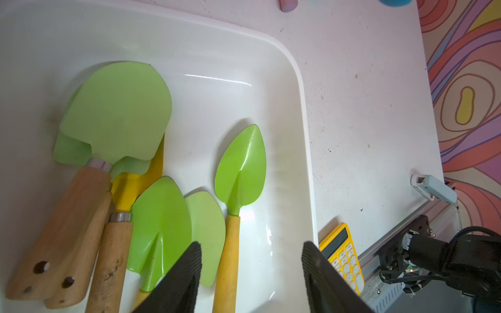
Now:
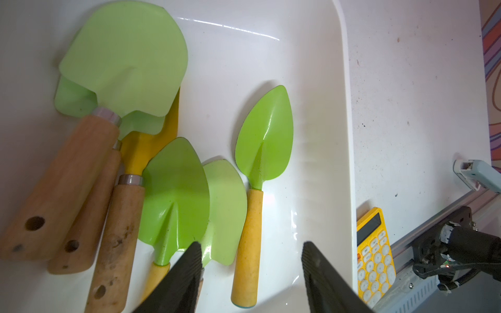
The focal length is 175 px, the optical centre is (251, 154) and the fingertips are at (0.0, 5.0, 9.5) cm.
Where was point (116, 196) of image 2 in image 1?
[107, 233]
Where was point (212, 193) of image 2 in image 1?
[193, 222]
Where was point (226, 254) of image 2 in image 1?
[207, 277]
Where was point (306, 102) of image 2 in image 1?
[276, 136]
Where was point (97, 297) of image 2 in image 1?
out of view
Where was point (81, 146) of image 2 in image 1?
[79, 195]
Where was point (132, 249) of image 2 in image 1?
[122, 280]
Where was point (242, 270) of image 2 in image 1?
[221, 291]
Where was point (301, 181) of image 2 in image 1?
[274, 204]
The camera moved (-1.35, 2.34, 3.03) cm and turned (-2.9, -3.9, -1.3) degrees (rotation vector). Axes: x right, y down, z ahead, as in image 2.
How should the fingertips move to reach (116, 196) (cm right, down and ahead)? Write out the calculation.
In image 1: (107, 233)
Lens distortion: small, but non-square pixels can throw off triangulation
Estimated depth ≈ 13.0 cm
Right of the camera = (x - centre x) · depth / focal length = (116 - 251) · 13.0 / 175 = -10.0 cm
Down from the camera = (y - centre y) · depth / focal length = (196 - 154) · 13.0 / 175 = 3.1 cm
From the fingertips = (right, down, depth) - fingertips = (-10.0, 3.1, 13.0) - (0.0, 5.0, 9.5) = (-10.0, -1.9, 3.5) cm
Is that point where the fingertips would close? no
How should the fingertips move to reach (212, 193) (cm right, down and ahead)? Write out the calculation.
In image 1: (193, 222)
Lens distortion: small, but non-square pixels can throw off triangulation
Estimated depth ≈ 17.7 cm
Right of the camera ≈ -4.0 cm
Down from the camera ≈ 3.7 cm
From the fingertips = (right, down, depth) - fingertips = (-4.0, 3.7, 17.7) - (0.0, 5.0, 9.5) = (-4.0, -1.3, 8.2) cm
Is that point where the fingertips would close? no
